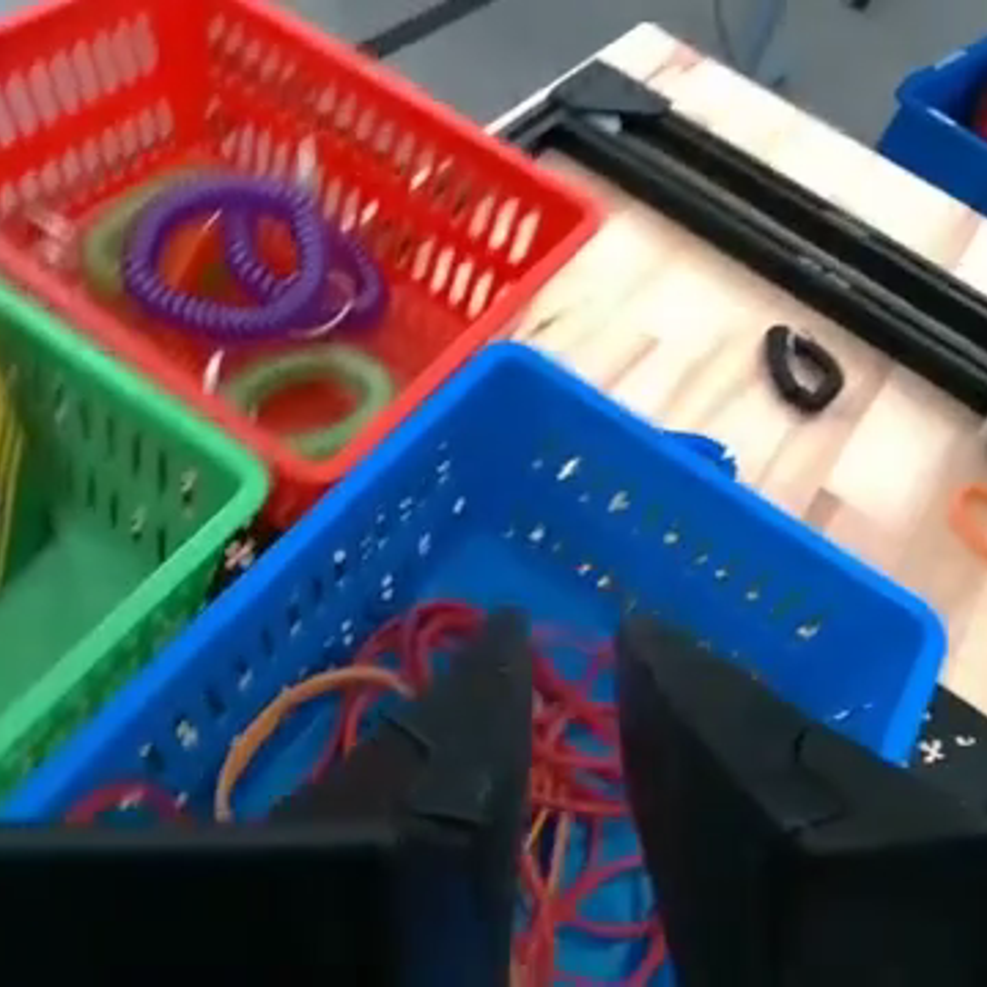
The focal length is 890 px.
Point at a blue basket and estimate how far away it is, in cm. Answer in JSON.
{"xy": [930, 141], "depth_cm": 164.7}
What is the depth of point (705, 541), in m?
0.195
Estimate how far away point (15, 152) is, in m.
0.237
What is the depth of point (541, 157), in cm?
54.7
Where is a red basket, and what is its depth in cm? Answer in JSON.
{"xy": [94, 94], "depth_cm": 24.9}
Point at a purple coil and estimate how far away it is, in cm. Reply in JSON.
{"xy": [297, 311], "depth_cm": 22.8}
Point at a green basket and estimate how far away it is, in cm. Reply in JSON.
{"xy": [143, 489], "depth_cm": 18.8}
